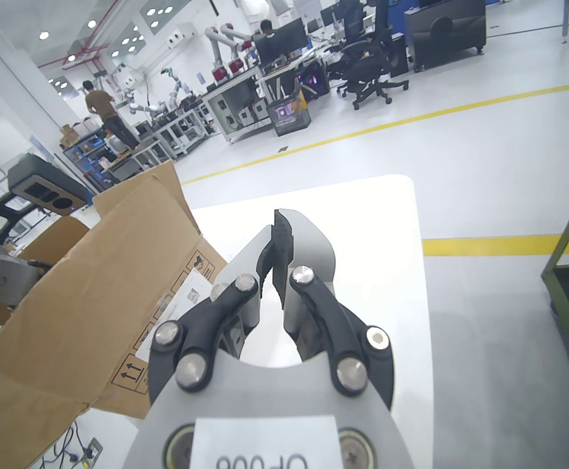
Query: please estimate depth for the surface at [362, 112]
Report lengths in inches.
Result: 93.7 inches
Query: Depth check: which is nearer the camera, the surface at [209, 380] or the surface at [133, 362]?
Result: The surface at [209, 380]
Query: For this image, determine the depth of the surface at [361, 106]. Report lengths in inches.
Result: 99.0 inches
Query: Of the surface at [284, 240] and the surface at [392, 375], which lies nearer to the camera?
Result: The surface at [392, 375]
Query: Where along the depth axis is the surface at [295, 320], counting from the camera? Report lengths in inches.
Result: 3.4 inches
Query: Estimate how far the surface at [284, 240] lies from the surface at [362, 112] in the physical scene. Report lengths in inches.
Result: 111.1 inches
